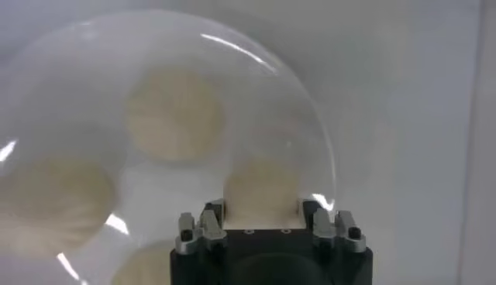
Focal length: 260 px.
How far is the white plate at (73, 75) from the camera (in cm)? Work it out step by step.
Actual size ≈ 19.4 cm
Edge pixels: (98, 18), (173, 236)
Size in the image = √((173 − 98)² + (236 − 18)²) = 231 px
Distance from the camera = focal length × actual size / size in the image = 260 × 19.4 / 231 = 21.8 cm
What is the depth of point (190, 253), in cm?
14.1
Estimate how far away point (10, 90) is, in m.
0.19
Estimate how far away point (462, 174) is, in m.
0.31
